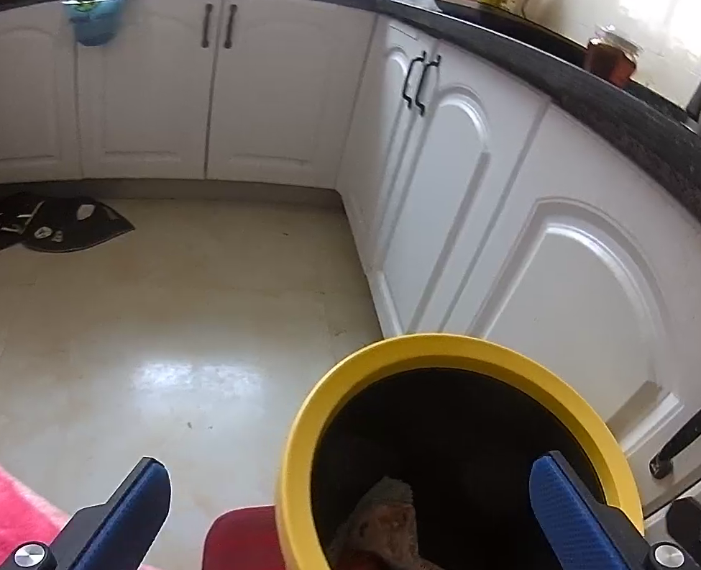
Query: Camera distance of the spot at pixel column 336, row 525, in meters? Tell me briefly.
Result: 0.403 m or so.
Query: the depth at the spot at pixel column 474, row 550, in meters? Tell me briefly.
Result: Depth: 0.413 m.
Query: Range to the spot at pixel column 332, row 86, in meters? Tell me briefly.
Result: Approximately 1.177 m.
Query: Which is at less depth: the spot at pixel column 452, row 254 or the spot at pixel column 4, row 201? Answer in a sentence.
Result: It looks like the spot at pixel column 452, row 254 is nearer.
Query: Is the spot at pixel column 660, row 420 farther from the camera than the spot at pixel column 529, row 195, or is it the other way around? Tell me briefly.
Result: The spot at pixel column 529, row 195, by depth.
